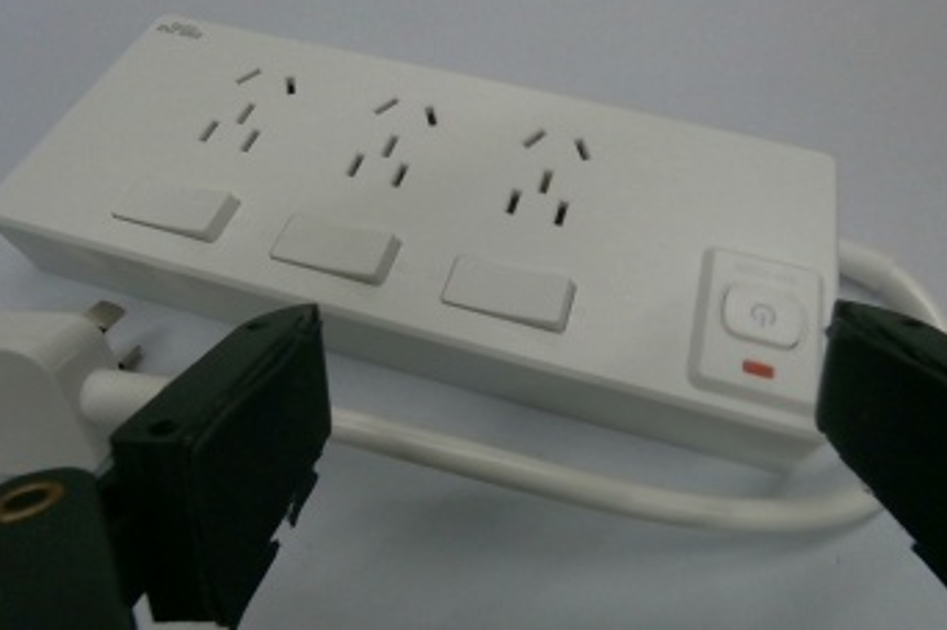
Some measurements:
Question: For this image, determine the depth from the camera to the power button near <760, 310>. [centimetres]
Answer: 13.9 cm

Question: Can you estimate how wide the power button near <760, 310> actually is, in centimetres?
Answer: 1.7 cm

